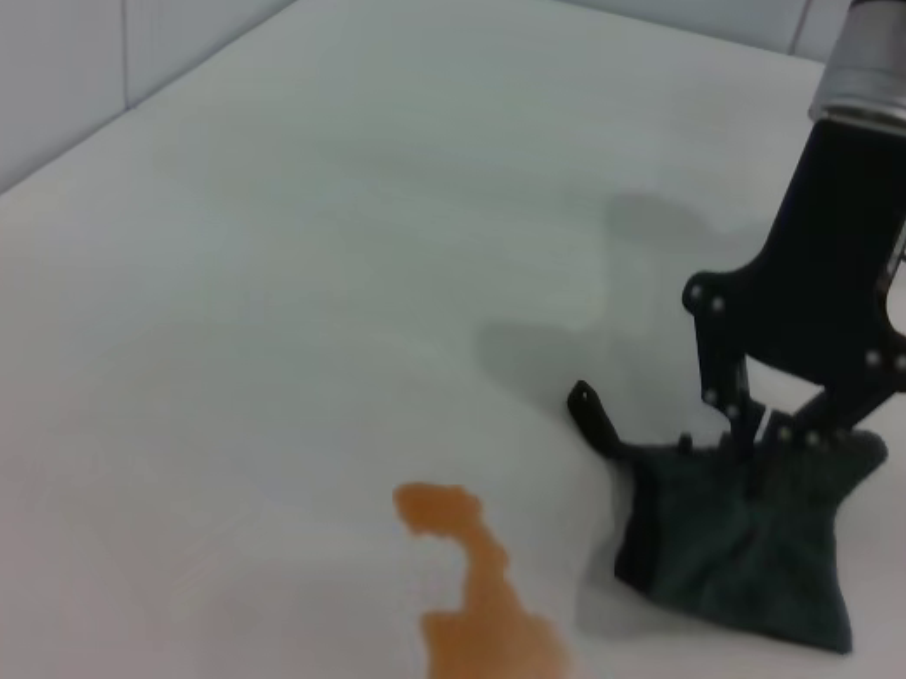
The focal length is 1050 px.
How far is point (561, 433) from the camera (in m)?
0.485
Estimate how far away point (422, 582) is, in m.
0.407
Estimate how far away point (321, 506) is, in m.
0.432
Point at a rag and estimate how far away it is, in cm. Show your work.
Position in the image: (750, 542)
Endpoints: (693, 614), (734, 389)
Apparent span = √((734 - 693)² + (614 - 389)²) = 229 px
Actual span ≈ 9.0 cm
Distance = focal length · actual span / apparent span = 1050 · 9.0 / 229 = 41.3 cm
